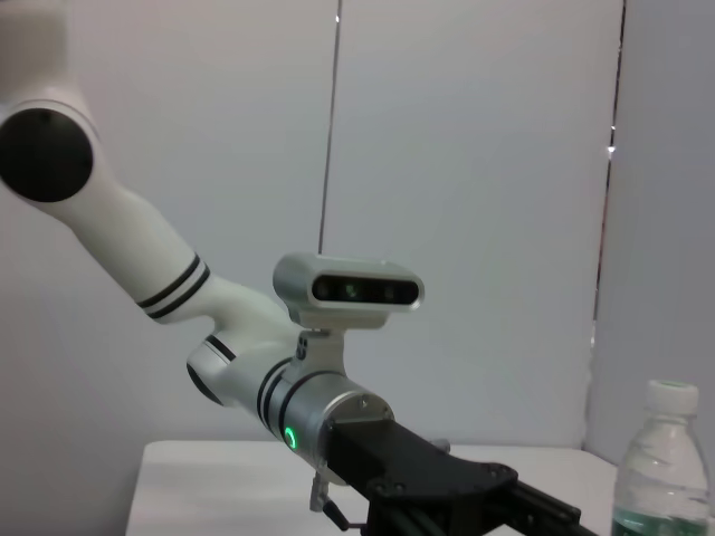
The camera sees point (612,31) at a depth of 94.9 cm.
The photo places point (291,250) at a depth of 86.0 cm.
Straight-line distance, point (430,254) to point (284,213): 20.2 cm.
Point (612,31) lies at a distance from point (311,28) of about 42.3 cm.
